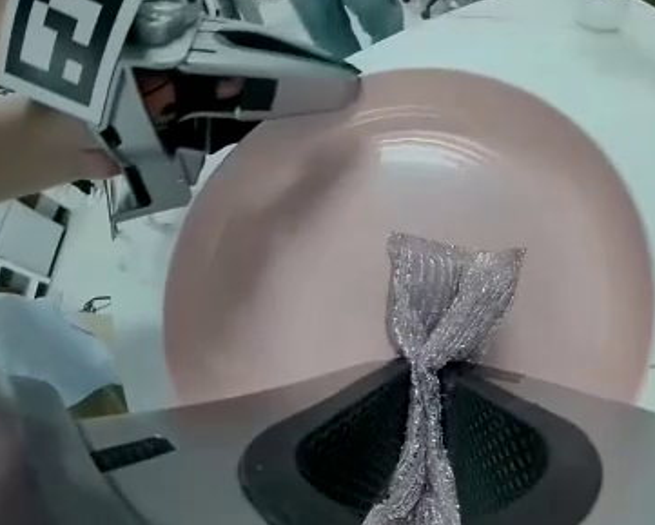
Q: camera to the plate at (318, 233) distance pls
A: 173 mm
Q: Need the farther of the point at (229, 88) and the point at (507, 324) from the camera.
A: the point at (229, 88)
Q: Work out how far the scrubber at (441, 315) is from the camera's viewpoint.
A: 107 mm
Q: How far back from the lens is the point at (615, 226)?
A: 80 mm
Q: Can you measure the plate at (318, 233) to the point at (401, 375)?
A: 101 mm
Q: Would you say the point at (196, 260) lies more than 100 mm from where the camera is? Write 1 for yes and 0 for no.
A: 1
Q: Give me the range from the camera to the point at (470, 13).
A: 186 mm
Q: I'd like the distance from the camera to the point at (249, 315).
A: 173 mm
